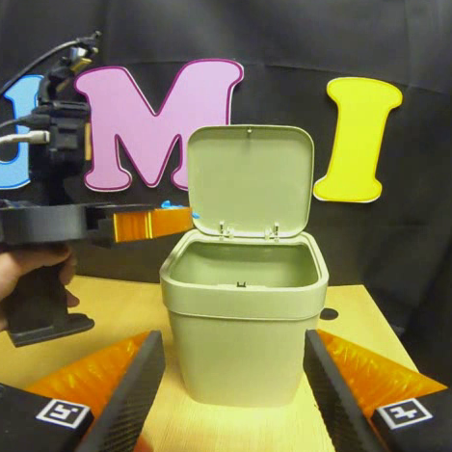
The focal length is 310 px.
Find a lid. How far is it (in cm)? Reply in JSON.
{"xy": [249, 160], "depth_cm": 46.9}
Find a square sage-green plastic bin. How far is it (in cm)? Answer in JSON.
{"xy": [245, 274], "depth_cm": 56.4}
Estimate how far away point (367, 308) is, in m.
0.698
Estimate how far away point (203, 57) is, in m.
0.541
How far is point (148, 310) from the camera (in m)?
0.690
